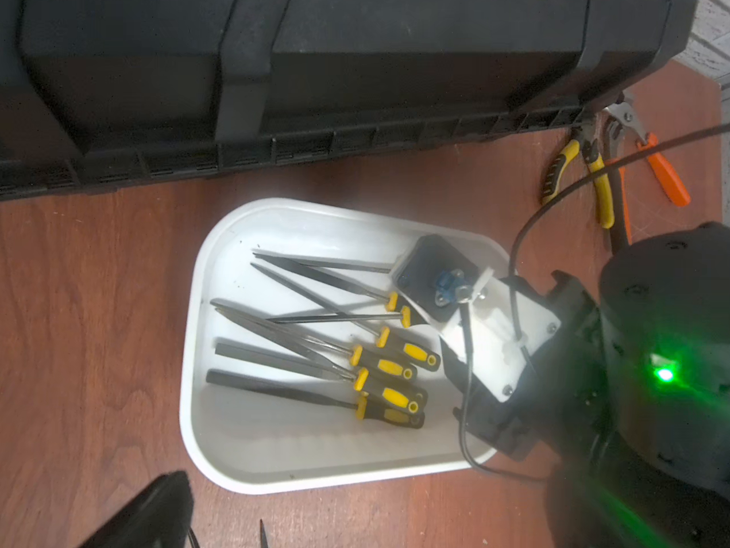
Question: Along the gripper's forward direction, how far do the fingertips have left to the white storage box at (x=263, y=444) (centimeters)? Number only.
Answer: 12.1

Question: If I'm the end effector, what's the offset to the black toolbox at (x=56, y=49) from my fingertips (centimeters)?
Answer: left by 8.9 / up by 8.9 / forward by 6.1

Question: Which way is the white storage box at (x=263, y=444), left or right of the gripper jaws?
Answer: left

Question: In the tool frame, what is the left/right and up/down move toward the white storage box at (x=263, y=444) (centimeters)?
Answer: left by 7.4 / down by 13.4

